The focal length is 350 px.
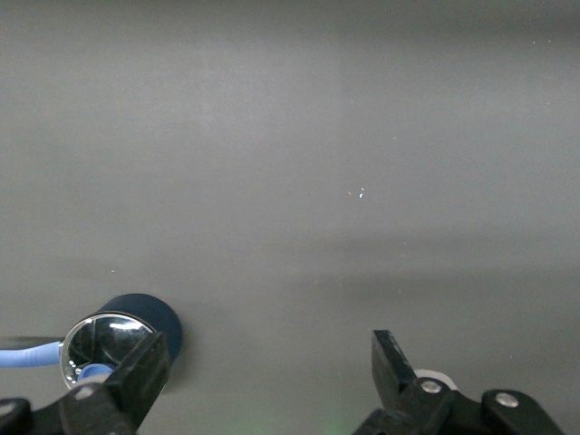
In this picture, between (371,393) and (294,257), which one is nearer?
(294,257)

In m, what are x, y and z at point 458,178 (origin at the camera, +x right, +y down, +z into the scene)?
(0.268, -0.070, 0.568)

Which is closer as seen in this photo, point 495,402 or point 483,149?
point 495,402

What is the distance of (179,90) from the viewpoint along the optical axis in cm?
54.6

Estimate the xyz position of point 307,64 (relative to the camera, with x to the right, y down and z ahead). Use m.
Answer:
(0.023, -0.240, 0.536)

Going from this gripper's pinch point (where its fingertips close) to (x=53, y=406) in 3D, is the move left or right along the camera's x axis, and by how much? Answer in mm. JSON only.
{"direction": "left", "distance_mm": 63}

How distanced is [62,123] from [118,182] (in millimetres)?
126

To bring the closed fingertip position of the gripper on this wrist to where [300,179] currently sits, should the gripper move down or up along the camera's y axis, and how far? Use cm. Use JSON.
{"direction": "up", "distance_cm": 13.0}

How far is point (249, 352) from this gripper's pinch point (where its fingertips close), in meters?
0.506

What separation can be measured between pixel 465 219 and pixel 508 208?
7.3 cm

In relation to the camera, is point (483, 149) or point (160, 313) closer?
point (483, 149)

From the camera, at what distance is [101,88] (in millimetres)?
547

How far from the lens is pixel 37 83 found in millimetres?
548

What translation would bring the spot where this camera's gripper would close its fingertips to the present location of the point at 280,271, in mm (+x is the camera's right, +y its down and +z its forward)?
(-11, 23, 439)

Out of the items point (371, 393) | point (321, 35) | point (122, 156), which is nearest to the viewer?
point (321, 35)

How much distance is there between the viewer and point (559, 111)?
1.782 feet

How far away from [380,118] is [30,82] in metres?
0.553

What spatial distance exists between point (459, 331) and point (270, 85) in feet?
1.740

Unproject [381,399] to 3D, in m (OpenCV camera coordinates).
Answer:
(0.035, 0.069, 0.136)

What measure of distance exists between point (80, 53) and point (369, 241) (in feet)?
1.792

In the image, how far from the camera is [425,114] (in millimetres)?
549

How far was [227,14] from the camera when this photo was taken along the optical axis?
0.524 m

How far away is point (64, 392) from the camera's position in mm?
653

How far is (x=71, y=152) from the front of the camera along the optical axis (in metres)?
0.569

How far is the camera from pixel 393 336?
624 millimetres

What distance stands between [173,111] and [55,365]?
1.680 feet

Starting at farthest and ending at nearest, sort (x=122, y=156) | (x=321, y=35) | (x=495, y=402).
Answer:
(x=122, y=156) → (x=321, y=35) → (x=495, y=402)
